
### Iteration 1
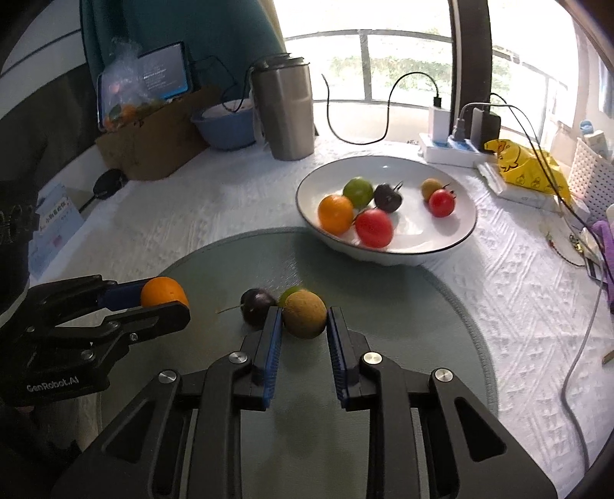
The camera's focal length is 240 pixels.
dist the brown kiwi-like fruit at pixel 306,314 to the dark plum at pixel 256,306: 5 cm.
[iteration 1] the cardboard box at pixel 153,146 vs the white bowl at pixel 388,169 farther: The cardboard box.

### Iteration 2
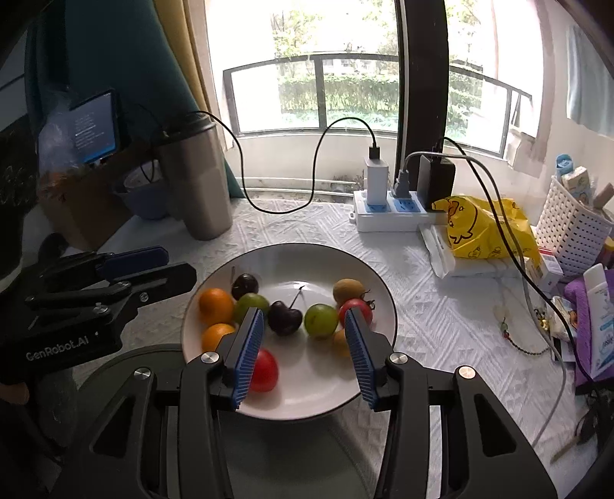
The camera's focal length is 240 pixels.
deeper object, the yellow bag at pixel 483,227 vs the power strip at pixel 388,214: The power strip.
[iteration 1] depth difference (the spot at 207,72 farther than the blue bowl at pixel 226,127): 6 cm.
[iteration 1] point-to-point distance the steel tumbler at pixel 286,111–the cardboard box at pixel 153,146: 25 cm.
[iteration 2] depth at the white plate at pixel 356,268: 22 cm.
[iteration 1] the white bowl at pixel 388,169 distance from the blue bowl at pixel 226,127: 29 cm.
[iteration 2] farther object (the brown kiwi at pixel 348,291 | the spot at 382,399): The brown kiwi at pixel 348,291.
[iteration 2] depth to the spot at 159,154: 23 cm.
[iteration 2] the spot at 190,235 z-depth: 33 cm.
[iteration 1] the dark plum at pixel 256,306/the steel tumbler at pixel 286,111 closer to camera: The dark plum.
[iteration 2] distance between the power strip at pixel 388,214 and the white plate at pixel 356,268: 11 cm.
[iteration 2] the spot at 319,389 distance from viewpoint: 15 cm.
